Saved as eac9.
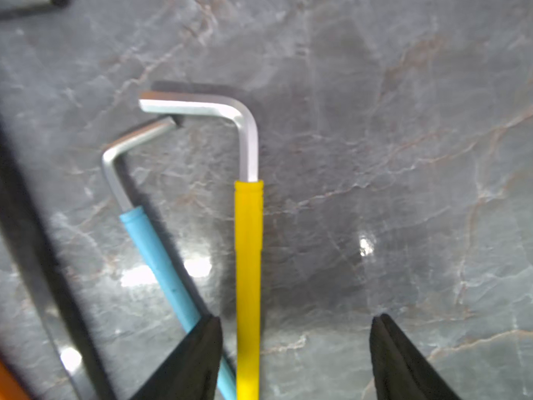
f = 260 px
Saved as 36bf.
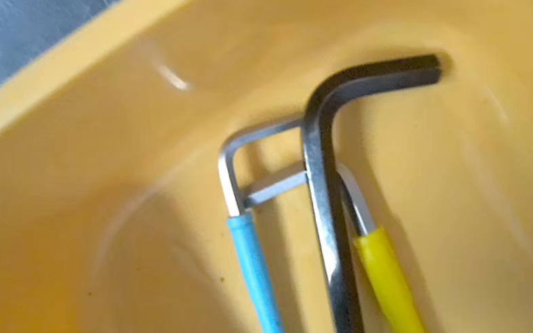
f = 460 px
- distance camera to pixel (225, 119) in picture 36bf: 0.131 metres
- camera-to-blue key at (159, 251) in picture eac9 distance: 0.099 metres
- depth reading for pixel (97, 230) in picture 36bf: 0.133 metres
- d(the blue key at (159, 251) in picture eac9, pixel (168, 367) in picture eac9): 0.036 metres
